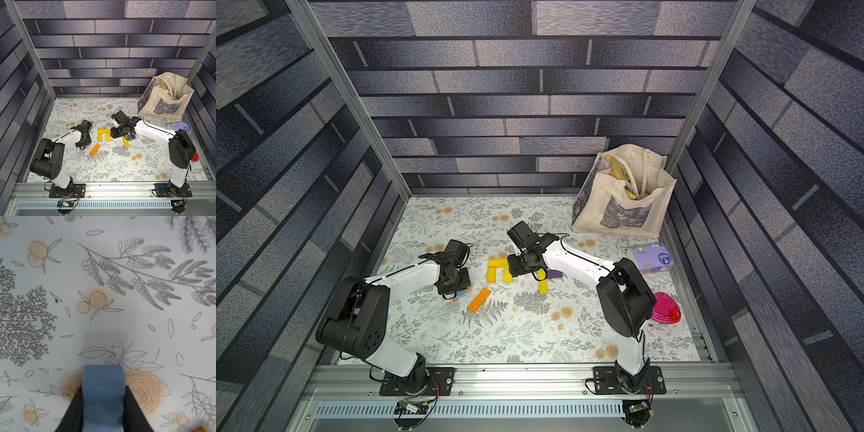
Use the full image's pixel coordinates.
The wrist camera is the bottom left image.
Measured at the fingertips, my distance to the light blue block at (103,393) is 0.7 in.
